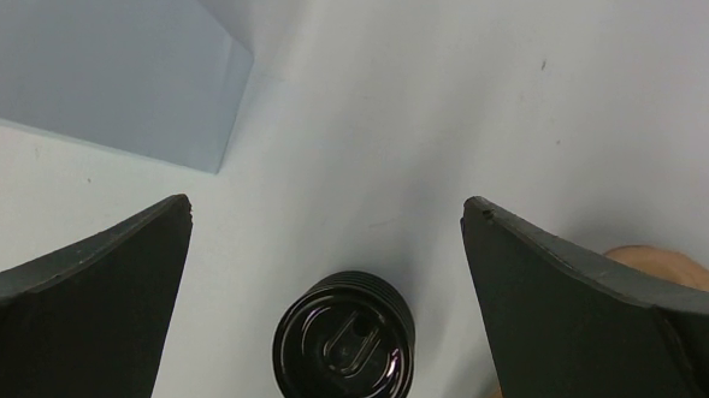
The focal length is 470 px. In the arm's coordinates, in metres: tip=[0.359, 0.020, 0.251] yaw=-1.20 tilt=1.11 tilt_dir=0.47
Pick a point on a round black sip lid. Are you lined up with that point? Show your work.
Round black sip lid: pixel (343, 344)
Going straight down, the gripper lands at: (387, 234)
Offset right in the image ≈ -0.027 m
Offset up in the image ≈ -0.074 m
Image right, in the arm's axes = (cos(yaw), sin(yaw)) = (cos(-1.20), sin(-1.20)) = (0.362, -0.932)
Image up, in the arm's axes = (-sin(yaw), cos(yaw)) = (0.932, 0.362)
Move = offset right * image right + offset up * image up = -0.027 * (0.362, -0.932) + (-0.074) * (0.932, 0.362) = (-0.079, -0.002) m
Goal = tip + move = (0.359, 0.020) + (-0.079, -0.002) = (0.280, 0.018) m
Distance to move = sqrt((-0.079)^2 + (-0.002)^2) = 0.079 m
Lined up (within 0.02 m)? 0.079 >= 0.02, so no
